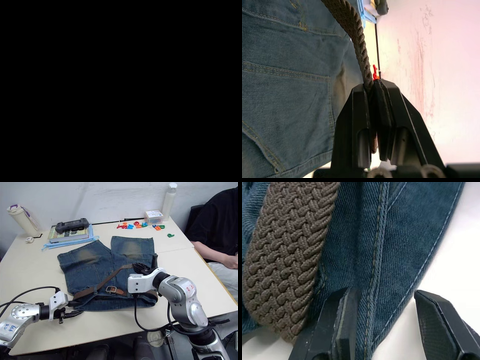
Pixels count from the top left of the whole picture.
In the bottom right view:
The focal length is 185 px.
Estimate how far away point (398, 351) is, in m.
0.101
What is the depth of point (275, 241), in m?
0.070
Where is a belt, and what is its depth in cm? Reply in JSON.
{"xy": [283, 245], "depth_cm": 7.0}
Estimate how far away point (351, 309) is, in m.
0.074
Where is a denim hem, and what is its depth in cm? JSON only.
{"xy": [405, 235], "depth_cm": 11.0}
